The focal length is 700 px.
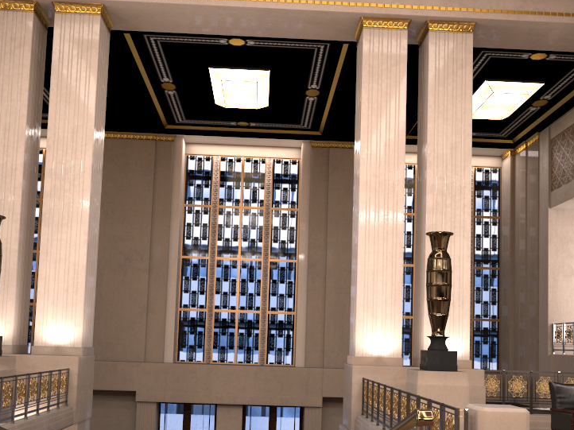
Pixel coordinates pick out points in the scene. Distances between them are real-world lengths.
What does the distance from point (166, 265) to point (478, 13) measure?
31.1 ft

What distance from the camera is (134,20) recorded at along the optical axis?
38.2 ft

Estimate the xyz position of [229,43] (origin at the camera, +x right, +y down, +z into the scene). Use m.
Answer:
(-1.02, -3.01, 12.75)

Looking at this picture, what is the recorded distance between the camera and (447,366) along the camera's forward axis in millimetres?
8905

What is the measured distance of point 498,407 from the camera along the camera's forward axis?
5164 mm

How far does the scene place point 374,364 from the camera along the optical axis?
1030 cm

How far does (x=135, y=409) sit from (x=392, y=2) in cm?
1115

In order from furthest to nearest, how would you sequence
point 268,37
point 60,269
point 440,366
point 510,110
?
point 510,110
point 268,37
point 60,269
point 440,366

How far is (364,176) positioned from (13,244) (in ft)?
17.6

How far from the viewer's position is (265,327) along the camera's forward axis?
17591 millimetres

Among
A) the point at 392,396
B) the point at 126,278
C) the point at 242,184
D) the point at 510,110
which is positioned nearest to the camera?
the point at 392,396

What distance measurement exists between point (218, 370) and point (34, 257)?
18.3 feet

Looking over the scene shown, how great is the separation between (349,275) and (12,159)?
29.6 ft

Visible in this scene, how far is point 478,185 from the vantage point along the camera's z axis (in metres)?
18.5

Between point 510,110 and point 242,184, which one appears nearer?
point 510,110

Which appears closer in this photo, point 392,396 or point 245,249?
point 392,396

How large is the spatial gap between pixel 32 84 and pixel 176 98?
4.79 metres

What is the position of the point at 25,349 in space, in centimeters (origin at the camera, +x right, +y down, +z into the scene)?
(-407, 208, 1071)

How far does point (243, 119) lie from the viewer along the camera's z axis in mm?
16884

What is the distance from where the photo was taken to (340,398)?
55.9 ft

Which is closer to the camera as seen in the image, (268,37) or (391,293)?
(391,293)

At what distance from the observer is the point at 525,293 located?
1665cm

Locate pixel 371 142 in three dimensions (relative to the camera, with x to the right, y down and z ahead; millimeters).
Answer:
(1302, -1099, 10938)
